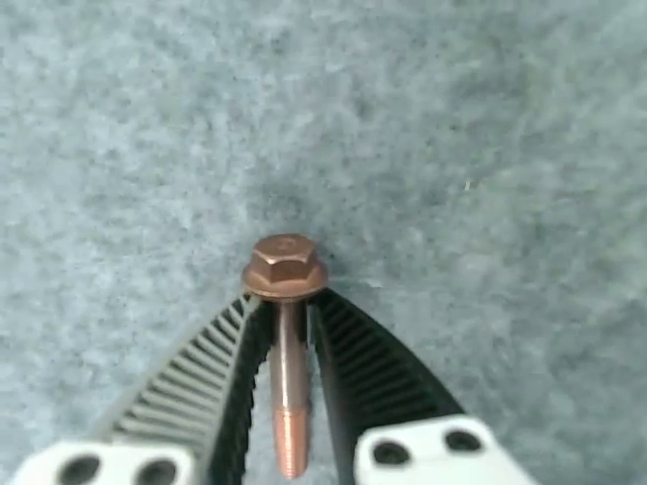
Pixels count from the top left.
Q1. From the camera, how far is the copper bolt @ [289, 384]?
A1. From the viewpoint of this photo, the copper bolt @ [289, 384] is 12.1 centimeters away.

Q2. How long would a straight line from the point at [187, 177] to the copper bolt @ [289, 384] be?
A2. Measured in 3D, the distance from the point at [187, 177] to the copper bolt @ [289, 384] is 6.1 centimeters.

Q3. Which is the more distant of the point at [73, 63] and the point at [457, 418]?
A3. Between the point at [73, 63] and the point at [457, 418], the one lying at greater depth is the point at [73, 63].

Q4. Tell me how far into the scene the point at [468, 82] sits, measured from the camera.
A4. The point at [468, 82] appears at a camera distance of 11.1 centimeters.

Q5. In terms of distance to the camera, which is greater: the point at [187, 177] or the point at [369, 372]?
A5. Of the pair the point at [187, 177] and the point at [369, 372], the one farther out is the point at [187, 177].

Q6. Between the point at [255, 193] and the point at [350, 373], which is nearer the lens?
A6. Comparing the point at [350, 373] and the point at [255, 193], the smaller distance from the camera belongs to the point at [350, 373].

